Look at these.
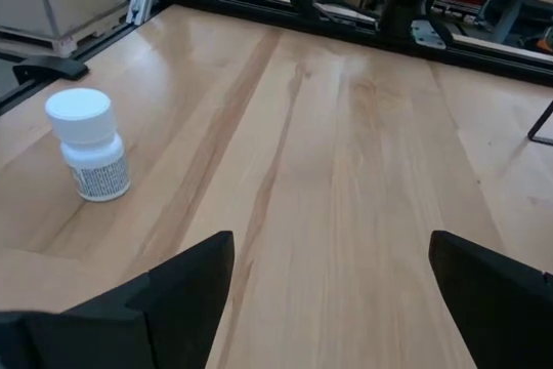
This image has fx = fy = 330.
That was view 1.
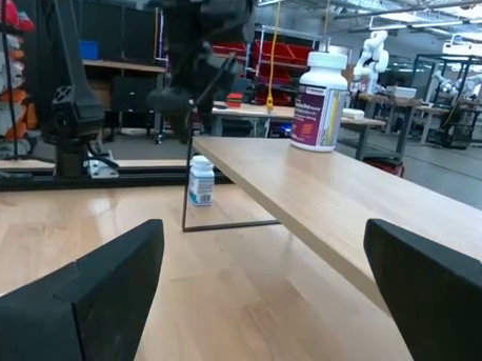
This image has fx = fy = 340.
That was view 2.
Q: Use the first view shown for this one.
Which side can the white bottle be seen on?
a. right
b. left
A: b. left
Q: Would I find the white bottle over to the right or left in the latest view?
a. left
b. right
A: b. right
